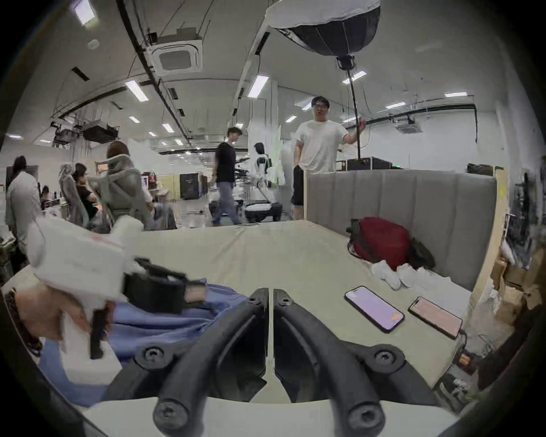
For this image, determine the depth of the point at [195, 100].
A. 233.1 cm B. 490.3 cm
B.
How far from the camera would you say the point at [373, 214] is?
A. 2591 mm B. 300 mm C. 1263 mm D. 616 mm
D.
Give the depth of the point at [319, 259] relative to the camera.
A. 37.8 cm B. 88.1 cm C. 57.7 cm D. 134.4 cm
C.
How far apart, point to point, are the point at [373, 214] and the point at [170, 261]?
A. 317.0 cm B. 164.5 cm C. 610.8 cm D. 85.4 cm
D.
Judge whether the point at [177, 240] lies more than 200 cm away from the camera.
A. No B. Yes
A.
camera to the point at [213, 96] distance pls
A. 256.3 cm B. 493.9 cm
B.
